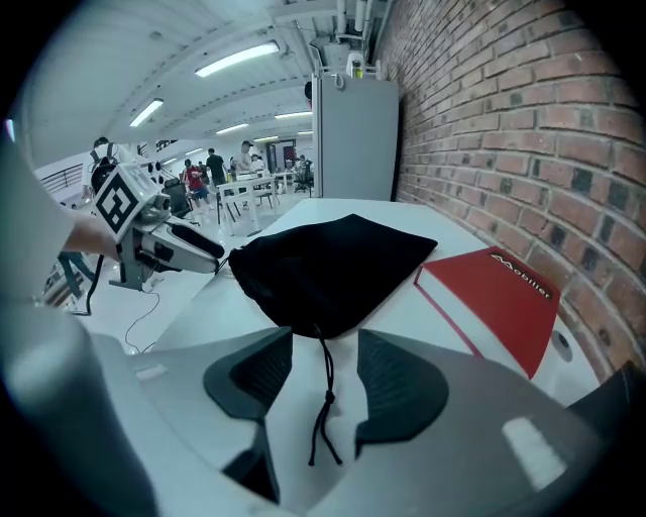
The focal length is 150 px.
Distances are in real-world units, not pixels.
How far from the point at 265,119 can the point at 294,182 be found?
2213 mm

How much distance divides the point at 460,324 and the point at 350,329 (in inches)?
4.61

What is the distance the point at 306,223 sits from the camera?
0.406 metres

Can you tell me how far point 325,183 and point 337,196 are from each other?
12.3 cm

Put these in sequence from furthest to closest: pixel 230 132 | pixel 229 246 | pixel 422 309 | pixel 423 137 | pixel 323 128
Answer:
pixel 230 132
pixel 229 246
pixel 323 128
pixel 423 137
pixel 422 309

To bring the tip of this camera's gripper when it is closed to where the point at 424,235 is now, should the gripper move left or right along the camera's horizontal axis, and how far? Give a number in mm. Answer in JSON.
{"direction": "right", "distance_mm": 253}

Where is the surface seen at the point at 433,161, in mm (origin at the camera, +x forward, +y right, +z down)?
(543, 488, -432)

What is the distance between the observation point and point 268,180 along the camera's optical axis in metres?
2.220

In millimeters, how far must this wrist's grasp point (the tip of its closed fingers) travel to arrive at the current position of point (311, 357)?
36

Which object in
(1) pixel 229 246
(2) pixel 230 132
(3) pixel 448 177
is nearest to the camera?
(3) pixel 448 177

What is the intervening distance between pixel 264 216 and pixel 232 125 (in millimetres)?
3723

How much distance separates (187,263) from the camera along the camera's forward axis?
16.0 cm

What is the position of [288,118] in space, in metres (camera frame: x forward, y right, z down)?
(3.603, -1.154, -4.140)

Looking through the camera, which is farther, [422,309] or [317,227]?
[317,227]

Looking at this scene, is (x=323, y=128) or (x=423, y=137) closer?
(x=423, y=137)

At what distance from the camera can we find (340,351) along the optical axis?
0.394 feet

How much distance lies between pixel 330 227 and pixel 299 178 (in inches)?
192.20

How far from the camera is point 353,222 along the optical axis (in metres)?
0.381

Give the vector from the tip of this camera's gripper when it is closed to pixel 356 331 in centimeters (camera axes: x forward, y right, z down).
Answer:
(3.1, 3.7, 2.1)

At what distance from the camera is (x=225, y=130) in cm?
359.7

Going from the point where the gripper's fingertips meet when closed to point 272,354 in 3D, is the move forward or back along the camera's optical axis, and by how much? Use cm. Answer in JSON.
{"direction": "back", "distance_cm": 2.6}

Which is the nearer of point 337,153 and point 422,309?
point 422,309

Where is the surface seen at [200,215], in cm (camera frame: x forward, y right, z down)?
(303.7, -308.3, -98.2)

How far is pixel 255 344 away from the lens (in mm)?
75

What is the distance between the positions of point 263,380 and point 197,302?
0.161 m

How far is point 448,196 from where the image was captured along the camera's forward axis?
1.558 feet

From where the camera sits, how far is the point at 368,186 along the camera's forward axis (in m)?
0.965
